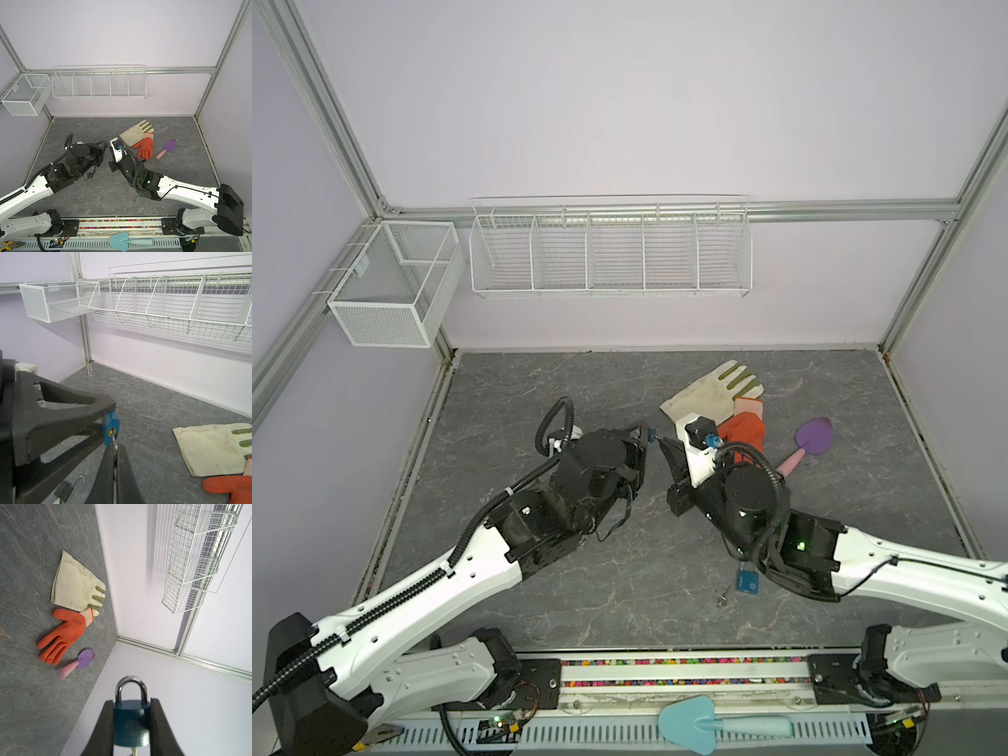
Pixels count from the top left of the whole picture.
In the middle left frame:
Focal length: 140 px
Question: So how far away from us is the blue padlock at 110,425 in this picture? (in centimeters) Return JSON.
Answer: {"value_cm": 11.5}

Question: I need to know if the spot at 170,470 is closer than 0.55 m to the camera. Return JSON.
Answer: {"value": true}

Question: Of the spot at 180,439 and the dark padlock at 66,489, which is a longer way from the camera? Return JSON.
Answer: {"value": "spot at 180,439"}

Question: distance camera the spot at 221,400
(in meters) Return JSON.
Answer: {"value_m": 0.579}

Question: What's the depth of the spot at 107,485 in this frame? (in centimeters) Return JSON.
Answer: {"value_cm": 6.2}

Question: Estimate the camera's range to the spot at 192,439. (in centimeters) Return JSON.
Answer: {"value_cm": 44.0}

